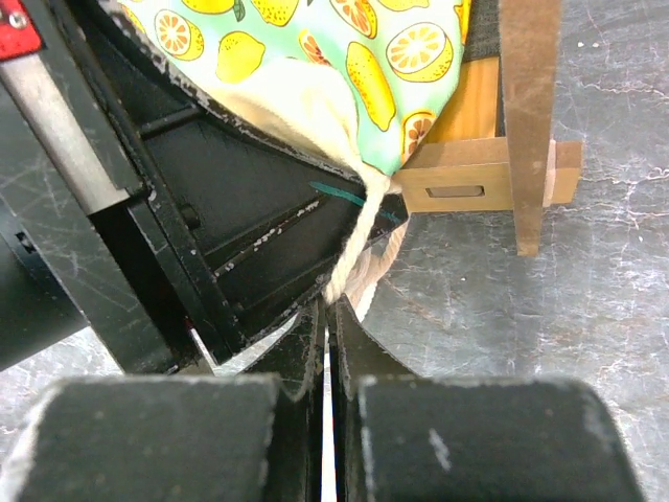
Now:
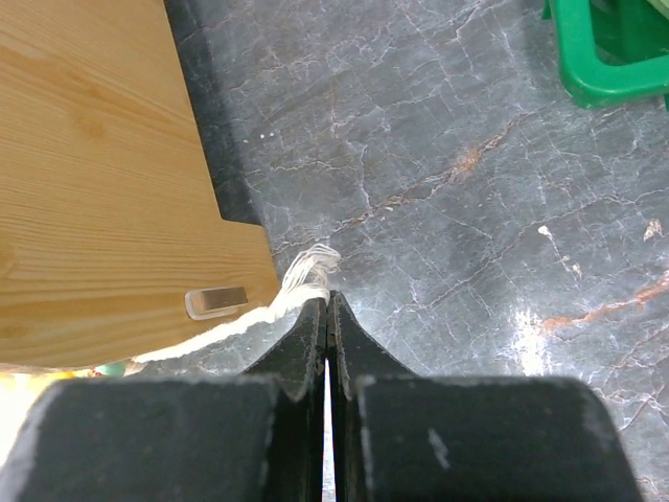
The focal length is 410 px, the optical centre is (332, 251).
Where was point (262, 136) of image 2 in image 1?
[581, 45]
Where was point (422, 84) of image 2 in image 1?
out of view
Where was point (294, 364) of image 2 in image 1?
on the gripper
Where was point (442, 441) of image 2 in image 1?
on the gripper
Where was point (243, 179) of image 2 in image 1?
hidden
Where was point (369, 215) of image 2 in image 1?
out of view
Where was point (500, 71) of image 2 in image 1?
out of view
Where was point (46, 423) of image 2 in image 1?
on the gripper
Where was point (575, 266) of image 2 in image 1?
out of view
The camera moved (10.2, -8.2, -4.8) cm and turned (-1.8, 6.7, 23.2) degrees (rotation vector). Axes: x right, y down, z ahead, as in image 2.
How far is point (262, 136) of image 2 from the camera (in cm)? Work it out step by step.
Same point in image 1: (581, 45)
Lens distortion: small
With the camera's turn undone = (581, 45) rotated by (1.8, -6.7, -23.2) degrees = (427, -31)
Disparity in y = -31 - 136 = -167 px
Pixels from centre = -31 - 251 = -282 px
Depth = (focal length * move down - pixels from centre * move ahead) / disparity = (410 * (-8.2) - (-282) * (-4.8)) / (-167) = (-3362 - 1353.6) / (-167) = -4715.6 / (-167) = 28.2 cm
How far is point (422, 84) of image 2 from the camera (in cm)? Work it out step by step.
Same point in image 1: out of view, so can't triangulate
Estimated depth ≈ 24.1 cm
